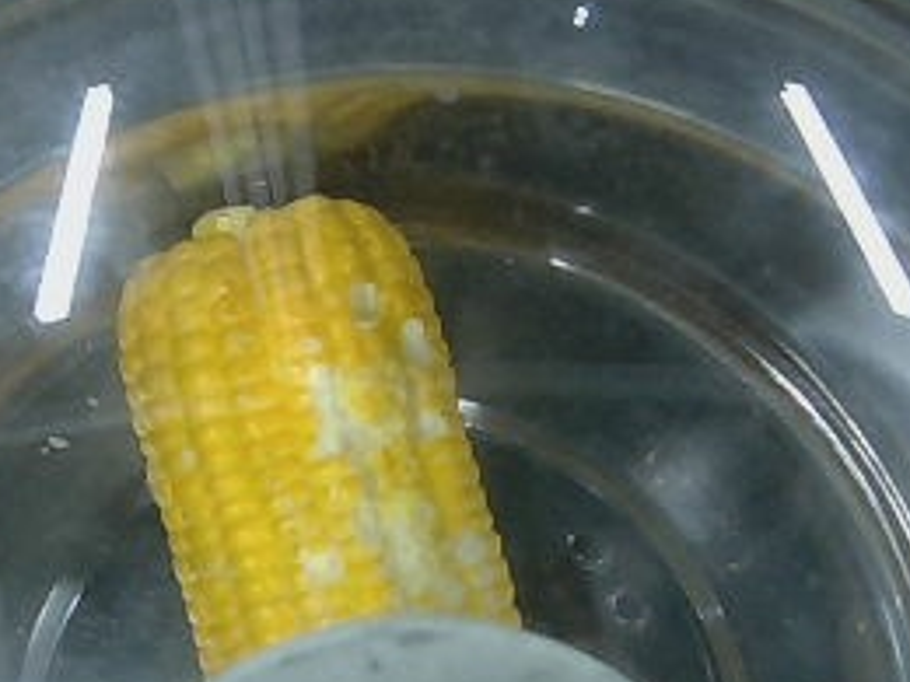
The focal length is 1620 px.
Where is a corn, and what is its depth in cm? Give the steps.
Position in the image: (313, 477)
Edges: (147, 477), (454, 391)
Size in pixels = sqrt((454 - 147)^2 + (477 - 391)^2) = 319 px
Physical size ≈ 4.9 cm
Depth = focal length * physical size / size in pixels = 1620 * 4.9 / 319 = 24.9 cm
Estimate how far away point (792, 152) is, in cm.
21.2
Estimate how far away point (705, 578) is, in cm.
28.7
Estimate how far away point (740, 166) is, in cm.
22.0
